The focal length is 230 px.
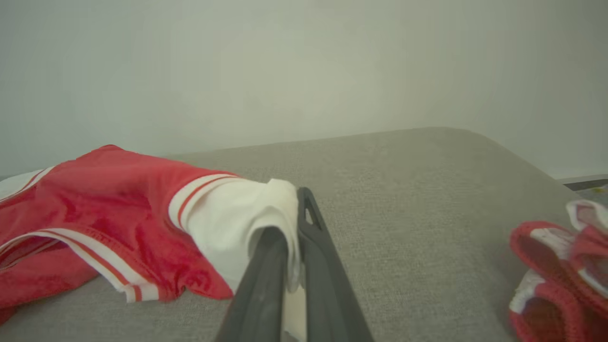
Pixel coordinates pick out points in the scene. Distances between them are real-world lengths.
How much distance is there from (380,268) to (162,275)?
0.160 metres

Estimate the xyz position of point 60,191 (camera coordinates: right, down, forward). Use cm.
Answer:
(-21.6, 0.2, 19.6)

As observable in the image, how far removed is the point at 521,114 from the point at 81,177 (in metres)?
0.789

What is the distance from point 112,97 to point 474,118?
775 millimetres

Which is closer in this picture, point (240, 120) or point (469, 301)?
point (469, 301)

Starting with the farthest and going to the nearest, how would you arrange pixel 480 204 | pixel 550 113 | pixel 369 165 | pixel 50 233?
pixel 550 113 → pixel 369 165 → pixel 480 204 → pixel 50 233

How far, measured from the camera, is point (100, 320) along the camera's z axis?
0.489ft

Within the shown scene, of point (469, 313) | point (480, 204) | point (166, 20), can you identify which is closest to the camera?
point (469, 313)

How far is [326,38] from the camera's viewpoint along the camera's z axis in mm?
424

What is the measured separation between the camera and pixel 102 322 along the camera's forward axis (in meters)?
0.148

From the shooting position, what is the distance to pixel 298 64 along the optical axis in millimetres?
444

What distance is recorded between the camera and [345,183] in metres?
0.257

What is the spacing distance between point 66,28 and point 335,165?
1.757 ft

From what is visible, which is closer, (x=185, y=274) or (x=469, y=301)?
(x=469, y=301)

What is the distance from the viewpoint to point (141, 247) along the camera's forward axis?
6.93 inches

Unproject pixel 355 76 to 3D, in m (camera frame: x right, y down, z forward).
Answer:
(0.100, -0.224, 0.461)

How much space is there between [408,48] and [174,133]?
0.506 meters

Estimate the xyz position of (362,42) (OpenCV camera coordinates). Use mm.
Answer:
(107, -273, 431)

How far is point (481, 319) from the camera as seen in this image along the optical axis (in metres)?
0.140

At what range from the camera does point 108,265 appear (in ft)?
0.529

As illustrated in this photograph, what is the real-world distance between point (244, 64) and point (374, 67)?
252 mm

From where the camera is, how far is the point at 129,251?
0.563 feet
